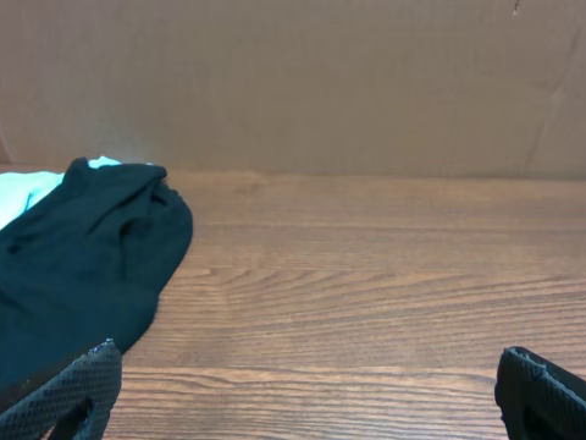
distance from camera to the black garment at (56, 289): 325 millimeters.
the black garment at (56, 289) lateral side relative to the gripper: Left.
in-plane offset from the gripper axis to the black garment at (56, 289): Left 210 millimeters / down 121 millimeters.
